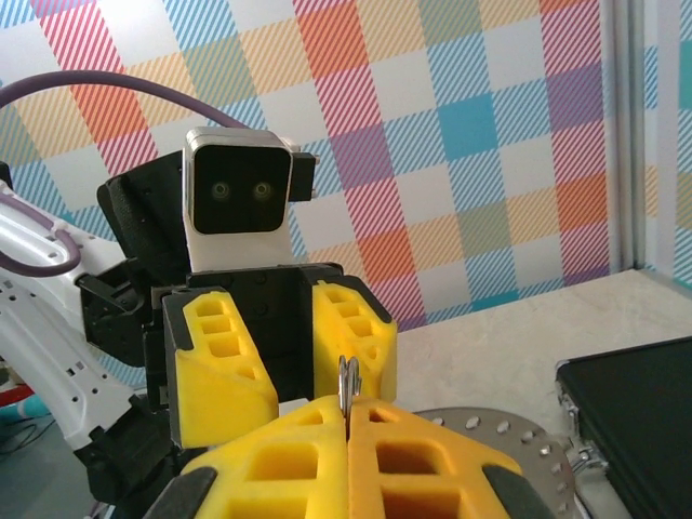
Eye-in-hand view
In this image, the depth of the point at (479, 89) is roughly 65.4 cm.
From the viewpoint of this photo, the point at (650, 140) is 65.6 cm away.
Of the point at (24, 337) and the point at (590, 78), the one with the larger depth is the point at (590, 78).
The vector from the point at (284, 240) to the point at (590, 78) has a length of 67.7 cm.
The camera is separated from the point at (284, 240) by 20.5 cm.
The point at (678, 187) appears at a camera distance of 62.7 cm.
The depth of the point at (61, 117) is 63.3 cm.
